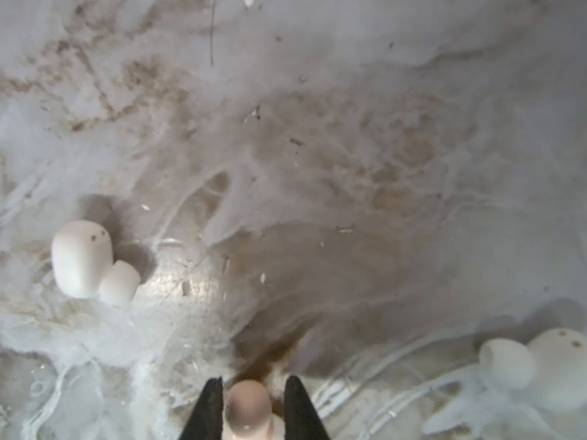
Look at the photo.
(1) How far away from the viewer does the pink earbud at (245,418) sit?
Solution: Maybe 9.7 centimeters.
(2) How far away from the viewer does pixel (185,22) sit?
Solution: Maybe 7.4 centimeters.
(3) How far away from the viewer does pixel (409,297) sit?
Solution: Maybe 9.7 centimeters.
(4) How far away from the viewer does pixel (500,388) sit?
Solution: Maybe 10.6 centimeters.
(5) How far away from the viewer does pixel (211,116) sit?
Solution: Maybe 8.1 centimeters.
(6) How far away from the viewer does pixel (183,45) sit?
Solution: Maybe 7.6 centimeters.
